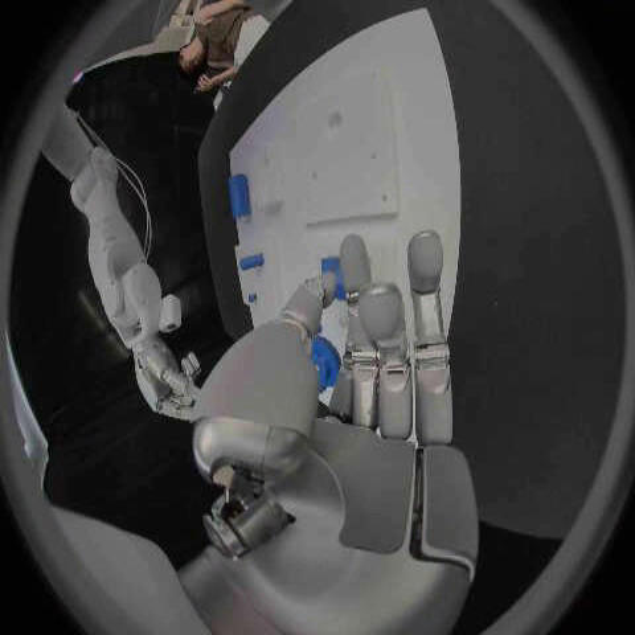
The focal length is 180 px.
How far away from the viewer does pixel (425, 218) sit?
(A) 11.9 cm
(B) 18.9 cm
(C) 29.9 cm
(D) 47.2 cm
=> (A)
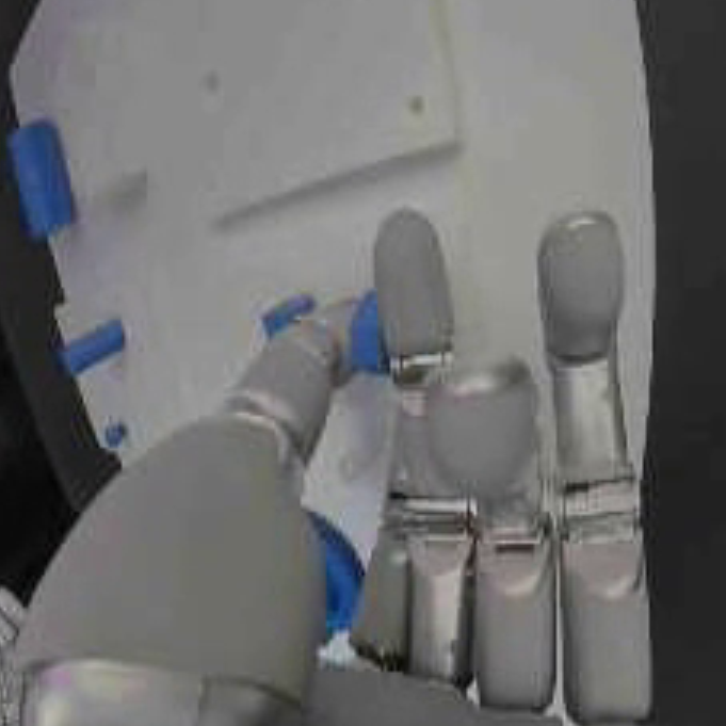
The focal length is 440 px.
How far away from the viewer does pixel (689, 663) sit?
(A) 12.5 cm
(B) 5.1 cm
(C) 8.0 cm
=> (A)
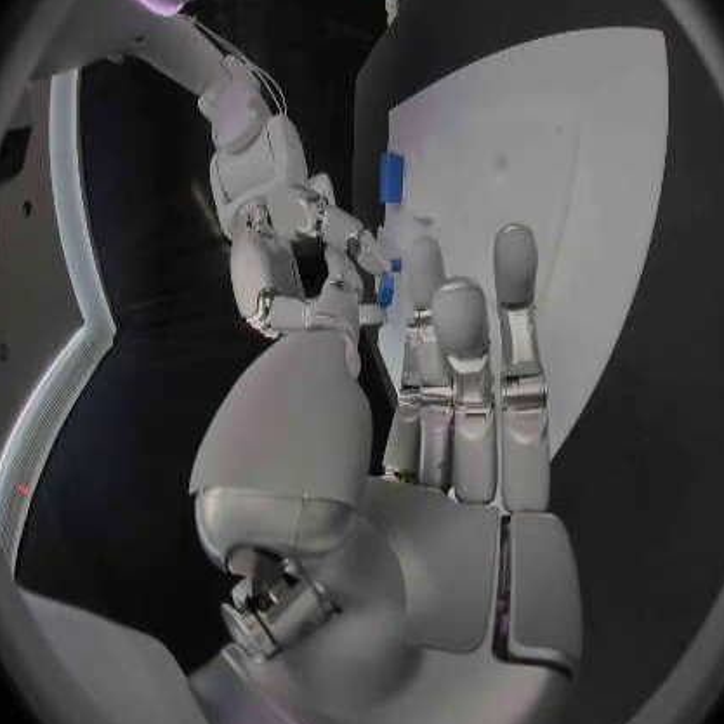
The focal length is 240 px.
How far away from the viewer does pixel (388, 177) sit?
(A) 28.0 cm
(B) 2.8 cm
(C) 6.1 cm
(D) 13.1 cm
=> (A)
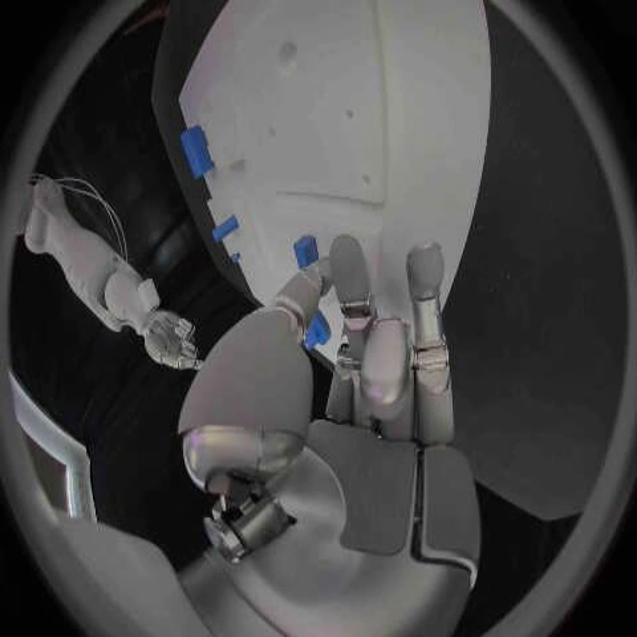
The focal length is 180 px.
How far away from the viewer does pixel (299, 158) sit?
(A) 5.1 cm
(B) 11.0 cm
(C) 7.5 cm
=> (B)
